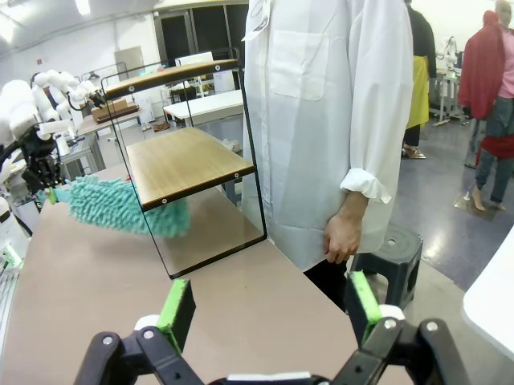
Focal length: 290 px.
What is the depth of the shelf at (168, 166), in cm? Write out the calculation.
Actual span ≈ 20.1 cm
Endpoints: (134, 179), (225, 147)
Span in pixels = √((225 - 134)² + (179 - 147)²) = 96 px
Depth = focal length · actual span / span in pixels = 290 · 20.1 / 96 = 60.7 cm
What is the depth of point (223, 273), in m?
0.510
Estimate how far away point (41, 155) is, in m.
0.532
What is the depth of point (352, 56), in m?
0.458
